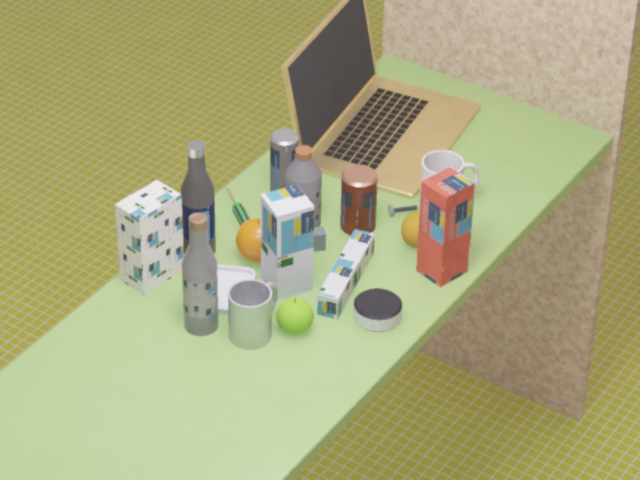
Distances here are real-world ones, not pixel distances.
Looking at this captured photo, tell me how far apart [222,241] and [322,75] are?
42.2cm

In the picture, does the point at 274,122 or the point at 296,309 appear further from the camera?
the point at 274,122

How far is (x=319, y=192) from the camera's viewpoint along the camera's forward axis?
3.373m

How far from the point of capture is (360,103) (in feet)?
12.233

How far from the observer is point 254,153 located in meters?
4.937

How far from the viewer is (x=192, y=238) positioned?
3.068m

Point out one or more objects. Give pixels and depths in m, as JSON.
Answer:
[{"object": "can", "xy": [377, 310], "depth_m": 3.183}]

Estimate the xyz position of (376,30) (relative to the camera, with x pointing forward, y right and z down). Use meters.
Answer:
(5.440, 0.166, -0.614)

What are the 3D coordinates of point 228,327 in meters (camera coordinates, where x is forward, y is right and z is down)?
(3.162, -0.156, 0.149)

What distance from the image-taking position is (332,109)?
11.959 ft

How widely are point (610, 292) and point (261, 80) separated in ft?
4.156

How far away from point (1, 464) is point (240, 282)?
513 mm

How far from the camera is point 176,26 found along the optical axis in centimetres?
544.1

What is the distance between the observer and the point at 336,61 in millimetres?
3636

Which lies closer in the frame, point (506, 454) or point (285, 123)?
point (506, 454)

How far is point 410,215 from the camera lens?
3.359 m

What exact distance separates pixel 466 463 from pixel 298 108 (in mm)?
964

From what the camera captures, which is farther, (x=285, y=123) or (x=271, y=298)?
(x=285, y=123)
